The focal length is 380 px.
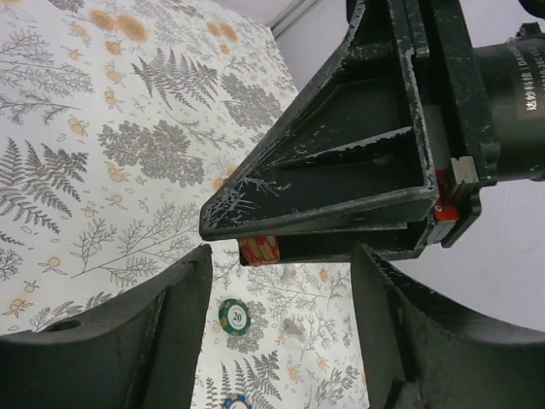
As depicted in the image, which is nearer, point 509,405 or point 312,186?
point 509,405

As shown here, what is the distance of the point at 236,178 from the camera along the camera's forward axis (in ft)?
0.469

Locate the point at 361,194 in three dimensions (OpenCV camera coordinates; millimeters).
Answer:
(30, -3, 125)

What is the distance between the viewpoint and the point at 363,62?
5.43 inches

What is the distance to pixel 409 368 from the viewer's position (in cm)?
7.9

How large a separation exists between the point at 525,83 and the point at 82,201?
35.0 cm

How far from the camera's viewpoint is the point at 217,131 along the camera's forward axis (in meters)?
0.539

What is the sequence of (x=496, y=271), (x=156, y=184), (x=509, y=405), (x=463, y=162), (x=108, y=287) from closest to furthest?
(x=509, y=405) < (x=463, y=162) < (x=108, y=287) < (x=156, y=184) < (x=496, y=271)

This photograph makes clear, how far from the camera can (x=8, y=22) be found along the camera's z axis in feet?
1.237

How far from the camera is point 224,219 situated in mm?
138

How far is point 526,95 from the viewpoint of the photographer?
129 mm

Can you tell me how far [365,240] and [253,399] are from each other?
0.305m

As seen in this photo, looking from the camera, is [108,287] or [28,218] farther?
[108,287]

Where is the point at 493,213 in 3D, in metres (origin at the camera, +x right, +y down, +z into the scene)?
(0.381, 0.015, 0.638)

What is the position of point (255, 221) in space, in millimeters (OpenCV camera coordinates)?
(-6, 6, 135)

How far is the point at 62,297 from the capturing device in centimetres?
31.2

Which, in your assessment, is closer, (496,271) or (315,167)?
(315,167)

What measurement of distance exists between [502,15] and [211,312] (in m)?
0.632

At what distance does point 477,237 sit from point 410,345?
26.38 inches

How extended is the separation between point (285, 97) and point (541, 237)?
503 millimetres

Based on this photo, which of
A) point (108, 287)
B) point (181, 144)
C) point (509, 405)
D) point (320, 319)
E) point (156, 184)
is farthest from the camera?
point (320, 319)

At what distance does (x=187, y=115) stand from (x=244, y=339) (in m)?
0.292

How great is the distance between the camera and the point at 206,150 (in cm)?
50.6
